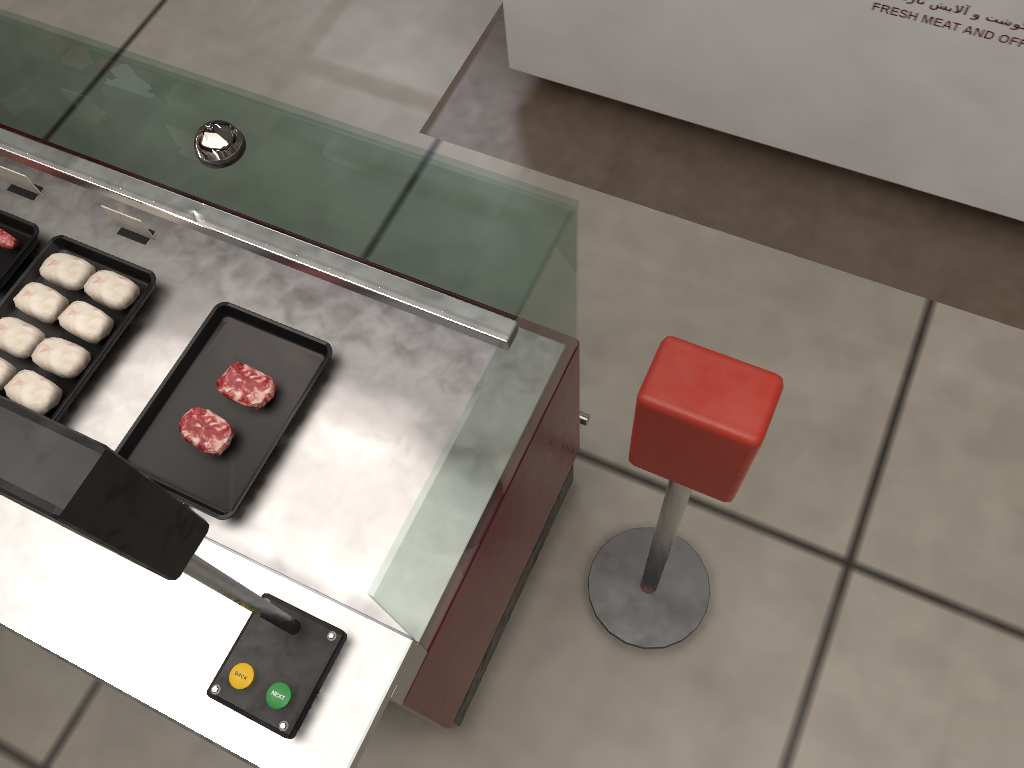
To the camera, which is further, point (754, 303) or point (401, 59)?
point (401, 59)

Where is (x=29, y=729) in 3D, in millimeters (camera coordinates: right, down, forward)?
(-1253, 897, 2262)

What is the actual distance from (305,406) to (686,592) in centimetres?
112.6

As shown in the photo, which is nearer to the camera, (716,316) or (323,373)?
(323,373)

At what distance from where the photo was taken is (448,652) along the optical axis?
1723 mm

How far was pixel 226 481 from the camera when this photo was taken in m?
1.708

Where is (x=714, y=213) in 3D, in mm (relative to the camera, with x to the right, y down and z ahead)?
(652, -549, 2807)

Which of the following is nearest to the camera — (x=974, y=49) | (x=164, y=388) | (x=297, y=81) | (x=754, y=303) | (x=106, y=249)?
(x=164, y=388)

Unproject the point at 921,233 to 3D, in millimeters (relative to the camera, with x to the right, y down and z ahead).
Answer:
(1278, -470, 2719)

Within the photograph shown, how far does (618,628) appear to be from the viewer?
2.248 meters

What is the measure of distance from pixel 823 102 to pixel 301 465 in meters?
1.837

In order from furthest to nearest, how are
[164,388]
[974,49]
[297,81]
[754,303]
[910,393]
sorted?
[297,81], [754,303], [910,393], [974,49], [164,388]

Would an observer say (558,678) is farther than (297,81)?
No

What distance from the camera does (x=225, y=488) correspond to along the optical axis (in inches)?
67.00

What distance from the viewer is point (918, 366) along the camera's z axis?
252.7 cm

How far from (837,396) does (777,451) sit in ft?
0.825

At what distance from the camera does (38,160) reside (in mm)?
1510

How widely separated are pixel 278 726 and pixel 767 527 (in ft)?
4.794

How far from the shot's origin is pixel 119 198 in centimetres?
148.1

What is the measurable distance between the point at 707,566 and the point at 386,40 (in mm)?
2225

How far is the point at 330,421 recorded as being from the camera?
175.3cm

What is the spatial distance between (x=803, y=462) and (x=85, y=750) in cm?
204.4

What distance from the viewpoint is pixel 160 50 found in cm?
330.7
